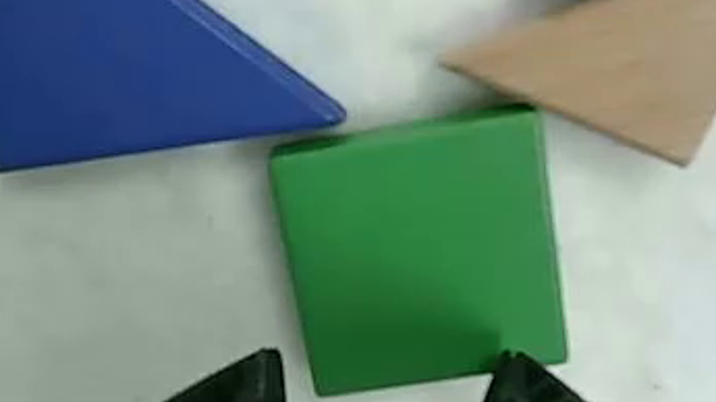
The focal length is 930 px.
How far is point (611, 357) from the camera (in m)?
0.13
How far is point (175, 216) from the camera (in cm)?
13.3
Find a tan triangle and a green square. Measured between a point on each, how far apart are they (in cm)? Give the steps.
Tan triangle: at (638, 63), depth ≈ 11.3 cm
Green square: at (418, 228), depth ≈ 12.1 cm
Offset across the image ≈ 3.3 cm
Depth offset = 12.1 − 11.3 = 0.8 cm
Straight-line distance = √(offset across the image² + depth offset²) = √(3.3² + 0.8²) = 3.4 cm
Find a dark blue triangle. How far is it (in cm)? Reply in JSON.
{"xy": [94, 59], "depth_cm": 11.8}
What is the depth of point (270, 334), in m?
0.14
